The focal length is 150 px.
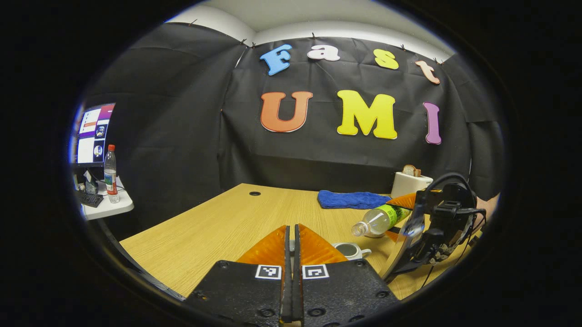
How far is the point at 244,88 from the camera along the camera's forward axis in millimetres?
833

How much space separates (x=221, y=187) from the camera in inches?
34.89

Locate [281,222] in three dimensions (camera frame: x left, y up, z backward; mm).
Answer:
(30, -191, -413)

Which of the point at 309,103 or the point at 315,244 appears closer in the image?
the point at 315,244

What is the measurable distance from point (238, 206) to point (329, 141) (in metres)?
0.569

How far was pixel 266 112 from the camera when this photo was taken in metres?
0.832

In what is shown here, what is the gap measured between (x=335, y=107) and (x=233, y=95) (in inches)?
26.77

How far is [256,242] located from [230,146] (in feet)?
2.448

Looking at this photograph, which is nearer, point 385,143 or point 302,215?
point 302,215

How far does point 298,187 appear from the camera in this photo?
0.789 m

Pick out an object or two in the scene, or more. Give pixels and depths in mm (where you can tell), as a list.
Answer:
- monitor (93, 135)
- blue cloth (352, 199): 565 mm
- white toaster (409, 182): 470 mm
- teapot (348, 250)
- side table (107, 207)
- red cap (112, 148)

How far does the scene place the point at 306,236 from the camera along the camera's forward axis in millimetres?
118

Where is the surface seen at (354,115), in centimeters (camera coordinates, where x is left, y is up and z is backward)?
(-35.1, 32.5, -69.9)

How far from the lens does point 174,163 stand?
0.614 meters

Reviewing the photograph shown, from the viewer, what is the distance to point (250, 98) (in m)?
0.838

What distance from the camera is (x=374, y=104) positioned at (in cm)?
66.1

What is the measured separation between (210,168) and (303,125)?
2.104 ft

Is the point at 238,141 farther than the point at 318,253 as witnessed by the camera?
Yes
